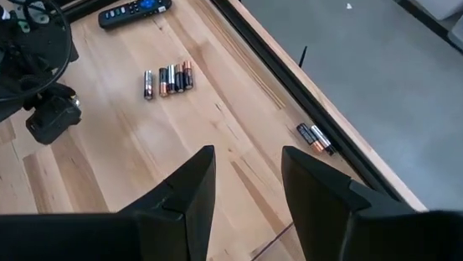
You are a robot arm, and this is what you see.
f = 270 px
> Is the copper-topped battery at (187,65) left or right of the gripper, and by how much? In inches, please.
3 to the left
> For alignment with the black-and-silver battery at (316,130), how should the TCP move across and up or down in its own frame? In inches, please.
5 to the right, 4 down
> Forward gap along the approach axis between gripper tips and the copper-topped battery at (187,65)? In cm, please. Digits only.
36
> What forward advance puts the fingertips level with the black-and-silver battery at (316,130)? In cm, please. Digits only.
27
